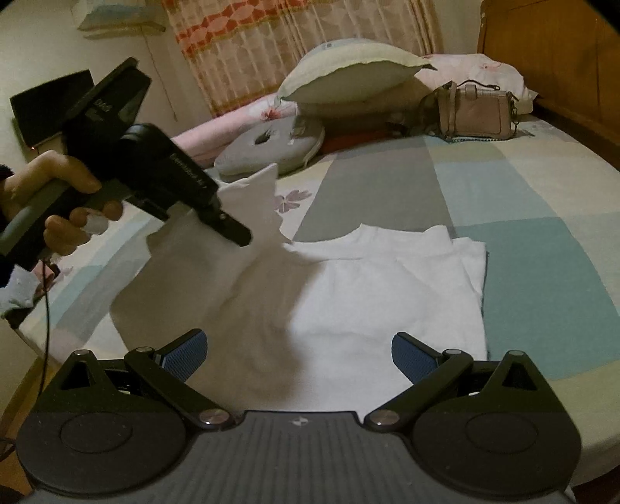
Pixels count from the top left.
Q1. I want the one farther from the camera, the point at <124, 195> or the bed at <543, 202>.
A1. The bed at <543, 202>, by depth.

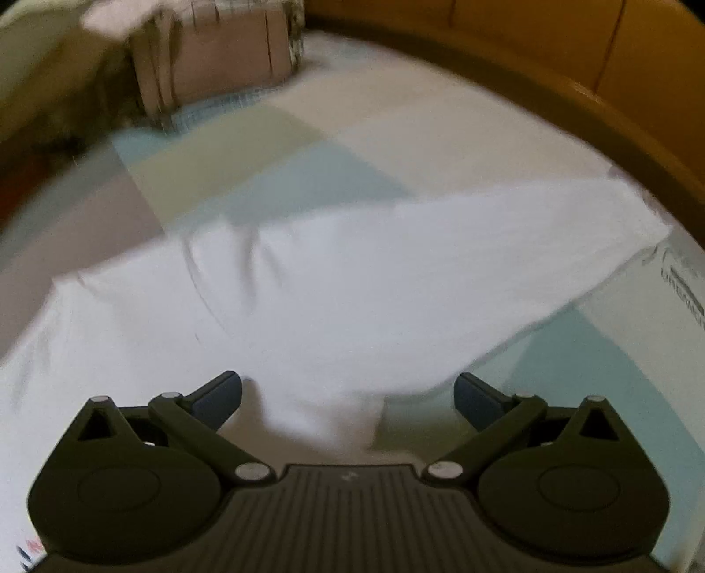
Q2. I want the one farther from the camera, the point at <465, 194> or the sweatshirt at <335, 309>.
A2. The point at <465, 194>, by depth.

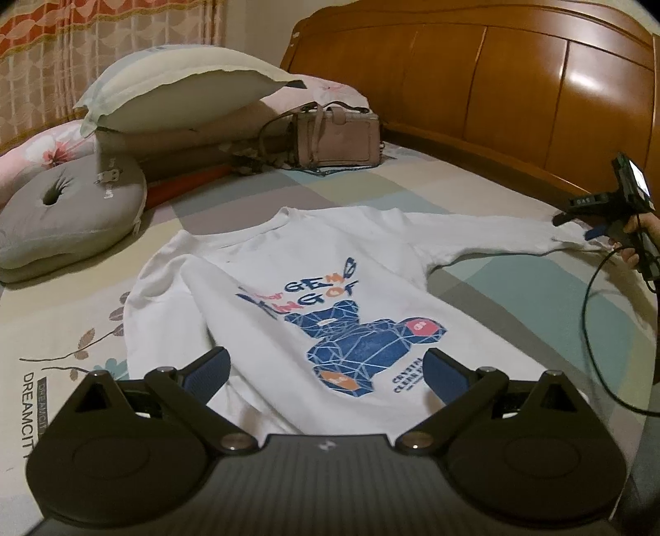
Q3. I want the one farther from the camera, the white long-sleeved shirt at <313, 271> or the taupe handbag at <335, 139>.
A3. The taupe handbag, by depth.

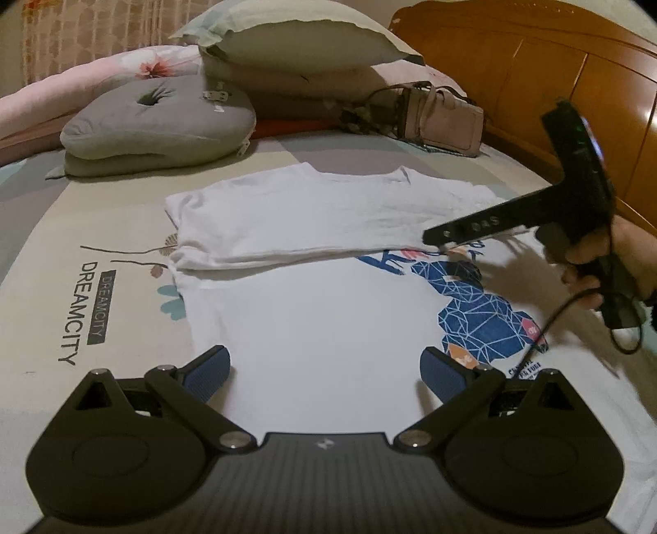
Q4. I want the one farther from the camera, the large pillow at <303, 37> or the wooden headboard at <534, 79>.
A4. The wooden headboard, by depth.

